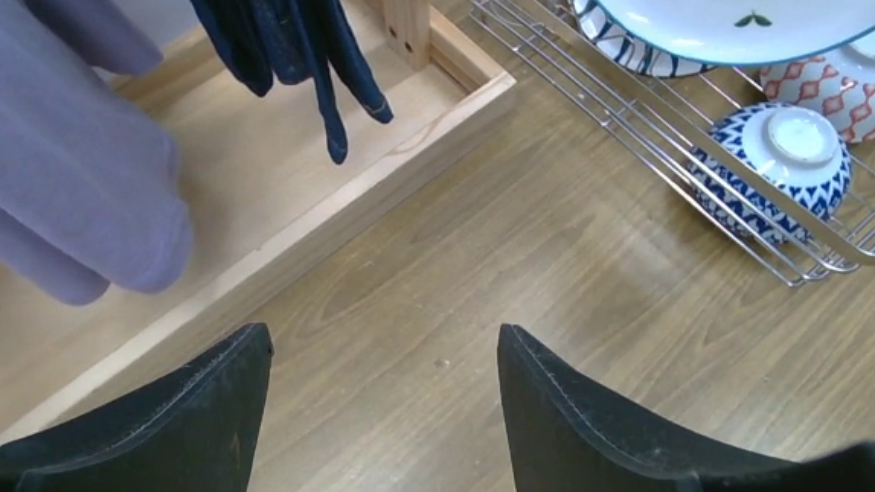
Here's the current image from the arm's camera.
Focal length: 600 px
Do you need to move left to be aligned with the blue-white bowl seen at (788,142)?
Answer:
Nope
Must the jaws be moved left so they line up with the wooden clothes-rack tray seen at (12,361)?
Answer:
Yep
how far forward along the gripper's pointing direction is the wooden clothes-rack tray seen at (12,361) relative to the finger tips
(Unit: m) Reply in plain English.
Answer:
Projected onto the approach axis, the distance from the fingertips to the wooden clothes-rack tray seen at (12,361) comes to 0.160 m.
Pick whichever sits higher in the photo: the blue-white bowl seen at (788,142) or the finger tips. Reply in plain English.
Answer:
In the photo, the blue-white bowl seen at (788,142) appears higher than the finger tips.
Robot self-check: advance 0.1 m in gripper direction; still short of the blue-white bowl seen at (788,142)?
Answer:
Yep
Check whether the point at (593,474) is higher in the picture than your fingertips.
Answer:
Nope.
